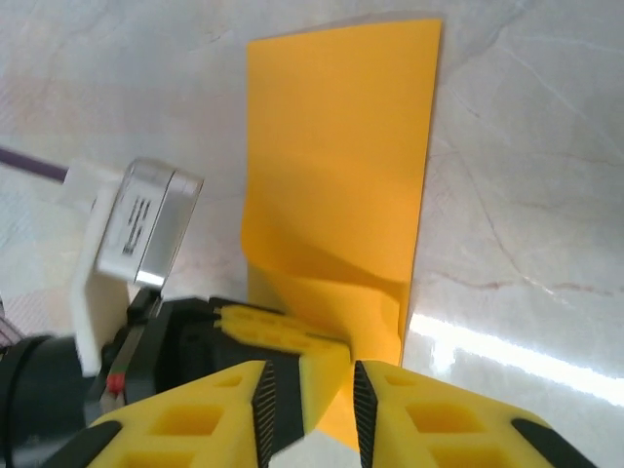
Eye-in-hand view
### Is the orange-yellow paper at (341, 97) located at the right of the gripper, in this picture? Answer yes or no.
yes

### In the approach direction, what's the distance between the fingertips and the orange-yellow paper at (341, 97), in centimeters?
10.0 centimeters

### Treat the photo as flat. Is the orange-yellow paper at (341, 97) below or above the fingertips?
above

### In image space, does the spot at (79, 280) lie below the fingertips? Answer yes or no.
no

